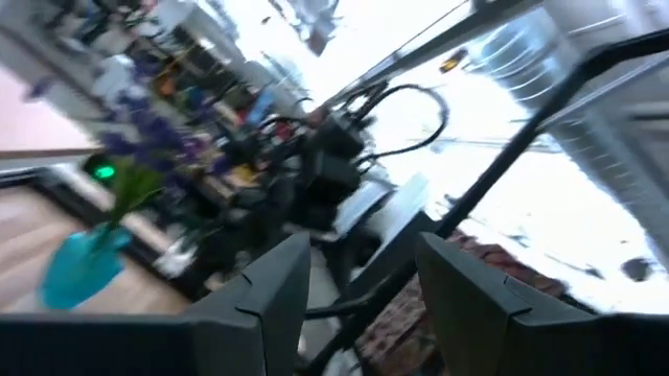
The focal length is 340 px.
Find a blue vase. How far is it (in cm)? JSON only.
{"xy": [85, 266], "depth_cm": 46.3}
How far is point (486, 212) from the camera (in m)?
4.09
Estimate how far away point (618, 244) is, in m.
3.25
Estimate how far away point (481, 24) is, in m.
2.51
